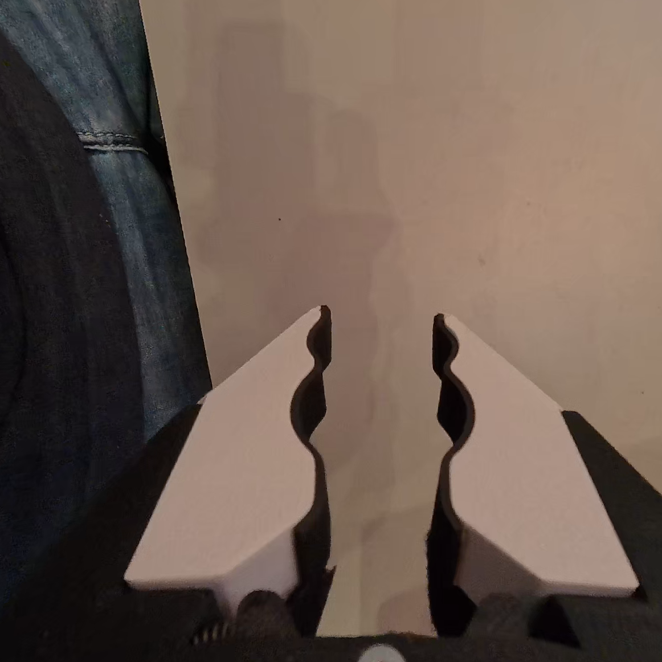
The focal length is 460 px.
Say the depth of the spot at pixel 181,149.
It's 10.0 inches away.
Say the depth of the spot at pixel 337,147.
It's 10.0 inches away.
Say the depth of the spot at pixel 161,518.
It's 2.9 inches away.
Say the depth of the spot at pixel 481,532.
It's 2.6 inches away.
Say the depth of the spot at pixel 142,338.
It's 10.3 inches away.
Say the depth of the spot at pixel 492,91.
It's 10.4 inches away.
